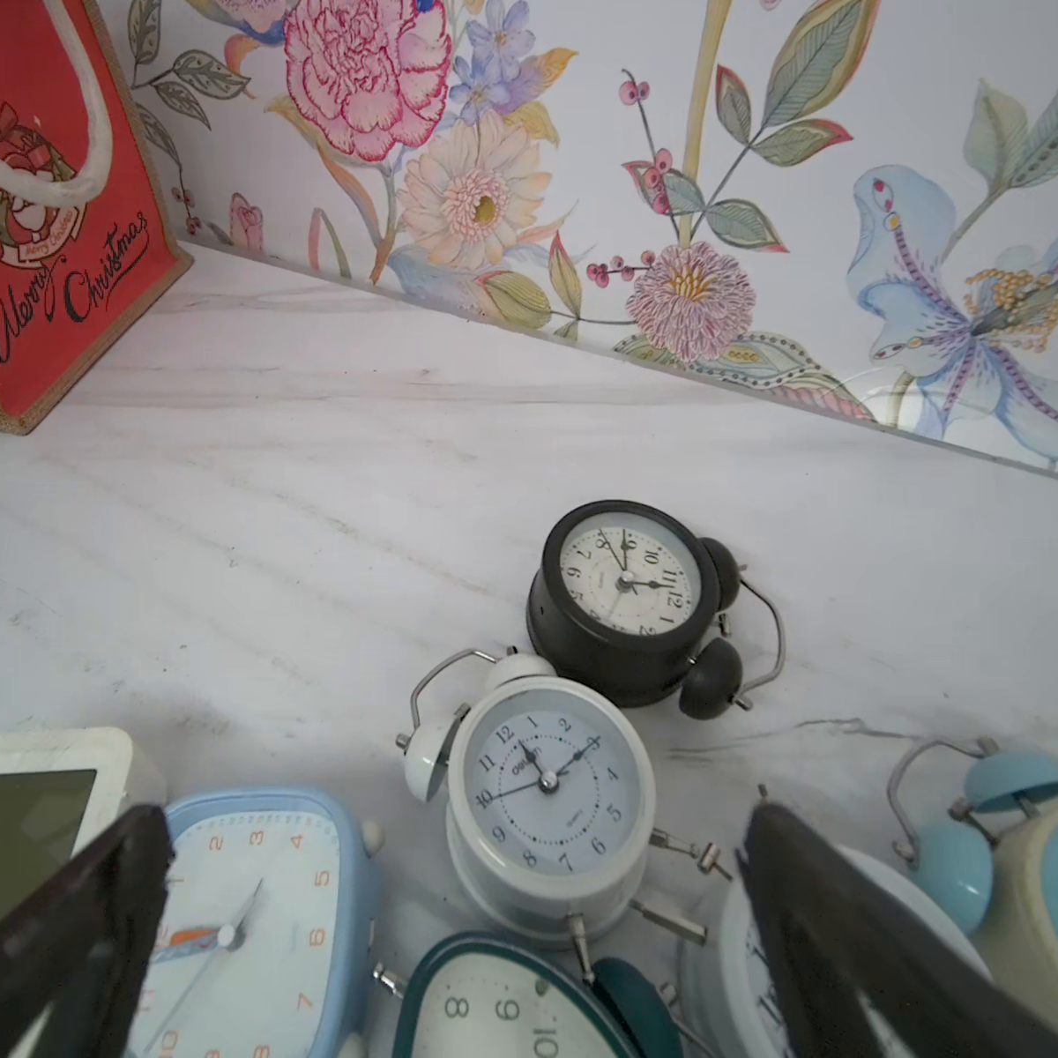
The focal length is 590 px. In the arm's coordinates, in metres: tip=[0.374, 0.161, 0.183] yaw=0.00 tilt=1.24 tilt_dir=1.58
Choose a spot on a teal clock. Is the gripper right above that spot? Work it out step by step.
Teal clock: at (496, 1007)
Where the gripper would land: (465, 984)
Offset right in the image: about 0.009 m
Offset up in the image: about -0.005 m
Image right, in the arm's axes = (cos(yaw), sin(yaw)) = (cos(0.00), sin(0.00)) = (1.000, 0.000)
Image up, in the arm's axes = (-sin(yaw), cos(yaw)) = (0.000, 1.000)
Move = offset right * image right + offset up * image up = 0.009 * (1.000, 0.000) + (-0.005) * (0.000, 1.000) = (0.009, -0.005) m
New position = tip + move = (0.374, 0.161) + (0.009, -0.005) = (0.383, 0.156) m
Length of the move = sqrt(0.009^2 + (-0.005)^2) = 0.010 m
Lined up (within 0.02 m)? 0.010 < 0.02, so yes
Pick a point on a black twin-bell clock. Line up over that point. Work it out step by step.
Black twin-bell clock: at (624, 597)
Where the gripper would land: (465, 984)
Offset right in the image: about 0.074 m
Offset up in the image: about 0.135 m
Image right, in the arm's axes = (cos(yaw), sin(yaw)) = (cos(0.00), sin(0.00)) = (1.000, 0.000)
Image up, in the arm's axes = (-sin(yaw), cos(yaw)) = (0.000, 1.000)
Move = offset right * image right + offset up * image up = 0.074 * (1.000, 0.000) + 0.135 * (0.000, 1.000) = (0.074, 0.135) m
New position = tip + move = (0.374, 0.161) + (0.074, 0.135) = (0.448, 0.296) m
Length of the move = sqrt(0.074^2 + 0.135^2) = 0.154 m
Already lined up (within 0.02 m)? 0.154 >= 0.02, so no
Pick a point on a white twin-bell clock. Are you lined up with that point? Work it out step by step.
White twin-bell clock: at (545, 795)
Where the gripper would land: (465, 984)
Offset right in the image: about 0.030 m
Offset up in the image: about 0.053 m
Image right, in the arm's axes = (cos(yaw), sin(yaw)) = (cos(0.00), sin(0.00)) = (1.000, 0.000)
Image up, in the arm's axes = (-sin(yaw), cos(yaw)) = (0.000, 1.000)
Move = offset right * image right + offset up * image up = 0.030 * (1.000, 0.000) + 0.053 * (0.000, 1.000) = (0.030, 0.053) m
New position = tip + move = (0.374, 0.161) + (0.030, 0.053) = (0.404, 0.214) m
Length of the move = sqrt(0.030^2 + 0.053^2) = 0.061 m
Lined up (within 0.02 m)? 0.061 >= 0.02, so no
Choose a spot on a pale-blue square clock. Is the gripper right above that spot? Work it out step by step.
Pale-blue square clock: at (258, 905)
Where the gripper would land: (465, 984)
Offset right in the image: about -0.073 m
Offset up in the image: about 0.022 m
Image right, in the arm's axes = (cos(yaw), sin(yaw)) = (cos(0.00), sin(0.00)) = (1.000, 0.000)
Image up, in the arm's axes = (-sin(yaw), cos(yaw)) = (0.000, 1.000)
Move = offset right * image right + offset up * image up = -0.073 * (1.000, 0.000) + 0.022 * (0.000, 1.000) = (-0.073, 0.022) m
New position = tip + move = (0.374, 0.161) + (-0.073, 0.022) = (0.301, 0.183) m
Length of the move = sqrt((-0.073)^2 + 0.022^2) = 0.076 m
Lined up (within 0.02 m)? 0.076 >= 0.02, so no
